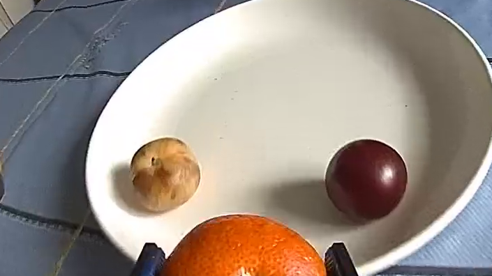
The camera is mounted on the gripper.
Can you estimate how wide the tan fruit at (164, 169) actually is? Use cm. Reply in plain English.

I'd say 3.9 cm.

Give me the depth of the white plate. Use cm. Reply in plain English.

Approximately 31.3 cm.

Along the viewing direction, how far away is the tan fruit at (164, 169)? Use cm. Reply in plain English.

Somewhere near 23.7 cm.

